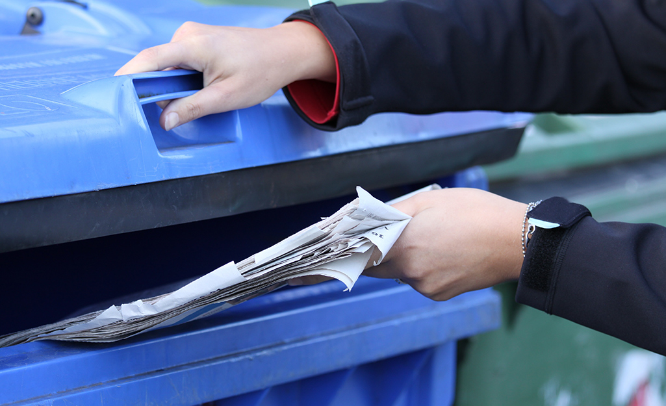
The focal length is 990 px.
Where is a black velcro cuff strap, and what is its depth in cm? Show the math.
Position in the image: (548, 251)
Endpoints: (530, 305), (564, 199)
Apparent span = sqrt((564 - 530)^2 + (305 - 199)^2) = 111 px
True span ≈ 9.0 cm
Depth = focal length * true span / apparent span = 990 * 9.0 / 111 = 80.3 cm
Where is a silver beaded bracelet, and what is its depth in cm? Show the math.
Position in the image: (529, 227)
Endpoints: (523, 257), (532, 201)
Apparent span = sqrt((532 - 523)^2 + (257 - 201)^2) = 57 px
True span ≈ 4.6 cm
Depth = focal length * true span / apparent span = 990 * 4.6 / 57 = 79.9 cm
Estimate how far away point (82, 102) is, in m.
0.771
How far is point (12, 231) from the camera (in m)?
0.715
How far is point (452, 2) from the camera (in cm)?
96.9
